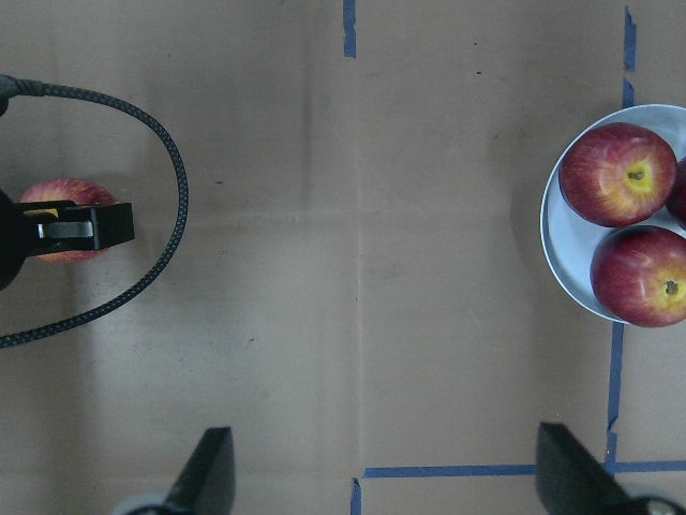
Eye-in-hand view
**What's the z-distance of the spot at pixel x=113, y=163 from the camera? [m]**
0.431

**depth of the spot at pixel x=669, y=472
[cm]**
46.5

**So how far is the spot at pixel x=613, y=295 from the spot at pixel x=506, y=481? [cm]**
20.3

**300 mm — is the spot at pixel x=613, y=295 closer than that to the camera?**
no

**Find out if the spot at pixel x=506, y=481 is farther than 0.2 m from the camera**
yes

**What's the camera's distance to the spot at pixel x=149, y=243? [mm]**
439

